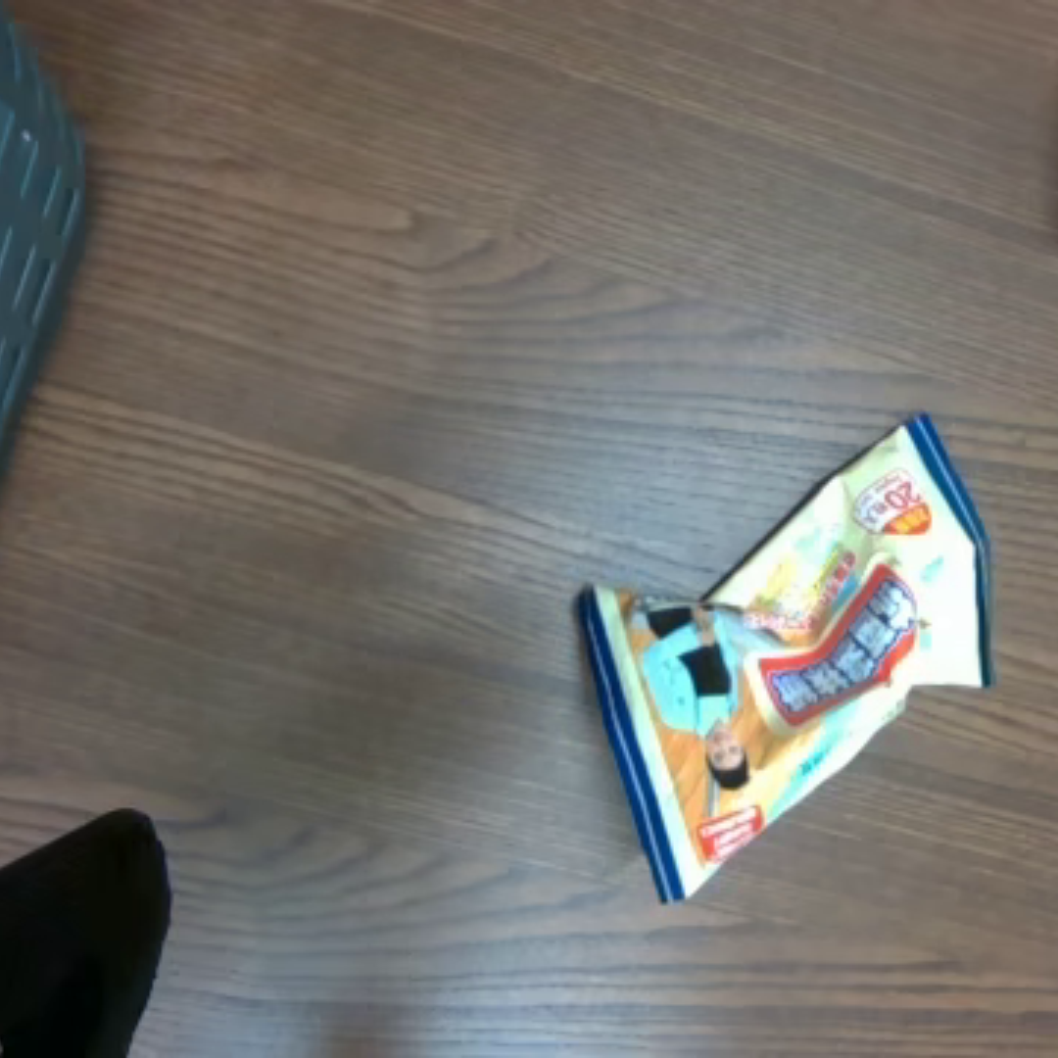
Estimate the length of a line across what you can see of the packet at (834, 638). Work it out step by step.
Actual size ≈ 19.5 cm
Opposite edges: (615, 755), (986, 558)
Apparent size = √((986 - 615)² + (755 - 558)²) = 420 px
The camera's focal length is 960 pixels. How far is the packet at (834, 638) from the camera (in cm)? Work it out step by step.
Depth = focal length · actual size / apparent size = 960 · 19.5 / 420 = 44.6 cm
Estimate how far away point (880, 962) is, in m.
0.472
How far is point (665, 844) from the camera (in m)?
0.393
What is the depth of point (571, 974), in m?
0.446
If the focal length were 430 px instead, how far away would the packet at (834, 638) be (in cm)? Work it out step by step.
Depth = focal length · actual size / apparent size = 430 · 19.5 / 420 = 20.0 cm
